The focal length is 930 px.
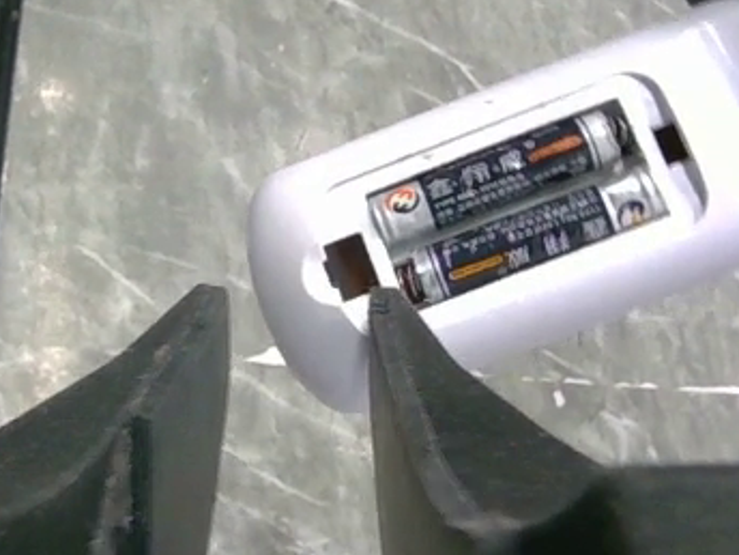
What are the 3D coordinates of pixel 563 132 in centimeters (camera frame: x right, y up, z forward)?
(3.2, 2.4, 15.2)

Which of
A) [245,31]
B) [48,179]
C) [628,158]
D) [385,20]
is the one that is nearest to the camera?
[628,158]

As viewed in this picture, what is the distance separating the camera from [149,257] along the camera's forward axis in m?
0.372

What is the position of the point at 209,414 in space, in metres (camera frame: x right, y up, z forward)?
(-0.022, -0.018, 0.126)

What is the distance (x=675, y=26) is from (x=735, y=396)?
0.385 meters

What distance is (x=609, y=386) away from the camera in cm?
46.1

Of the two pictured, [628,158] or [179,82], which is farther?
[179,82]

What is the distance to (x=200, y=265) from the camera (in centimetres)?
38.1

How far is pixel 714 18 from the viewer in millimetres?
152

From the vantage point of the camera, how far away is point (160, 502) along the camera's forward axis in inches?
3.58

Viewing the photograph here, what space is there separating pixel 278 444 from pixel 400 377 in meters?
0.279

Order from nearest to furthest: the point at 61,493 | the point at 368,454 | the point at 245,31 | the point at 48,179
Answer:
the point at 61,493 < the point at 48,179 < the point at 368,454 < the point at 245,31

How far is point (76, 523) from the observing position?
0.210 ft

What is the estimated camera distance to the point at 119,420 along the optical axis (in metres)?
0.089

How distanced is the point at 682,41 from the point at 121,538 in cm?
11.9

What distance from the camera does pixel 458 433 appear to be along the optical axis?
0.088 meters

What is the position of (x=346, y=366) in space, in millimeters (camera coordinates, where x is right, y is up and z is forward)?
(-4, -14, 151)

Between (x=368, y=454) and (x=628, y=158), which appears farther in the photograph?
(x=368, y=454)

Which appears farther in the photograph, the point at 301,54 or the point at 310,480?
the point at 301,54

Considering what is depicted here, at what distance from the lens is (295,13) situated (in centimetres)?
44.1

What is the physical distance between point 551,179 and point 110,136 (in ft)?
0.881

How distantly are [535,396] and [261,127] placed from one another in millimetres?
176
